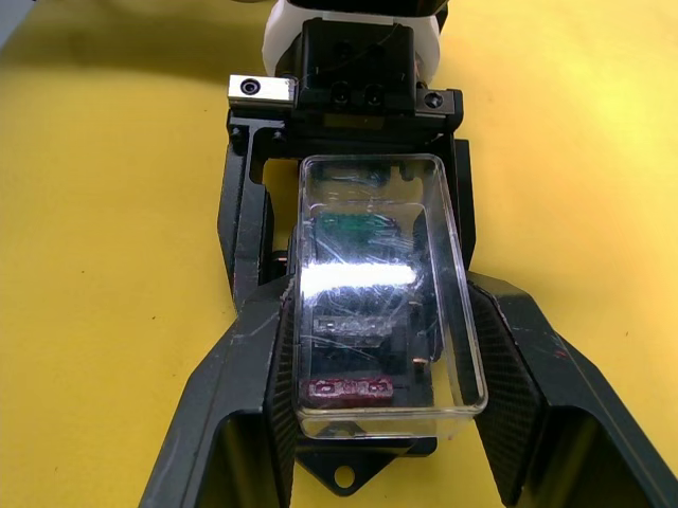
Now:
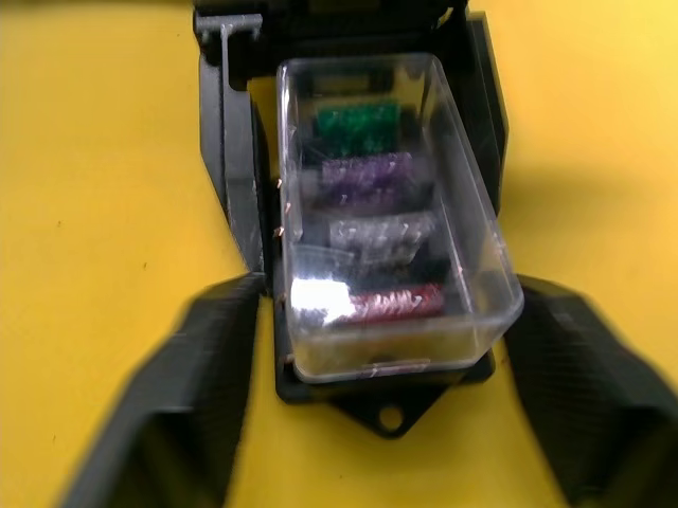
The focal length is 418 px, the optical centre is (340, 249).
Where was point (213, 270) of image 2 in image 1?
[212, 330]
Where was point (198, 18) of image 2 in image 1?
[232, 117]
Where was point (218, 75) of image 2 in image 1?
[241, 164]
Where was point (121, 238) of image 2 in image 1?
[135, 292]
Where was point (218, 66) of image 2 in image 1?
[243, 156]
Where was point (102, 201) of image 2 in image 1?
[122, 256]
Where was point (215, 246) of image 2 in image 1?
[216, 308]
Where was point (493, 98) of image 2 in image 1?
[463, 214]
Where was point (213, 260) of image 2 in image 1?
[213, 321]
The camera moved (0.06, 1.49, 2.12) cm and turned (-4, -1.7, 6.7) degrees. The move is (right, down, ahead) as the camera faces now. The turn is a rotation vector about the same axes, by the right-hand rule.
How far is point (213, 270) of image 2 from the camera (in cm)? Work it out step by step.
Match in image 1: (212, 330)
Lens distortion: small
With the camera's turn undone = (212, 330) rotated by (4, 1.7, -6.7) degrees = (235, 313)
Parallax in y = 313 − 270 = 43 px
Pixels from centre = 313 − 249 = 64 px
Depth = (focal length × move down − pixels from centre × move ahead) ÷ parallax = (418 × 1.49 − 64 × 2.12) ÷ 43 = (622.82 − 135.68) ÷ 43 = 487.14 ÷ 43 = 11.3 cm
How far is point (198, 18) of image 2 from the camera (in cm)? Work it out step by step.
Match in image 1: (232, 117)
Lens distortion: small
With the camera's turn undone = (232, 117) rotated by (4, 1.7, -6.7) degrees = (226, 99)
Parallax in y = 99 − 18 = 81 px
Pixels from centre = 99 − 249 = -150 px
Depth = (focal length × move down − pixels from centre × move ahead) ÷ parallax = (418 × 1.49 − (-150) × 2.12) ÷ 81 = (622.82 − (-318)) ÷ 81 = 940.82 ÷ 81 = 11.6 cm
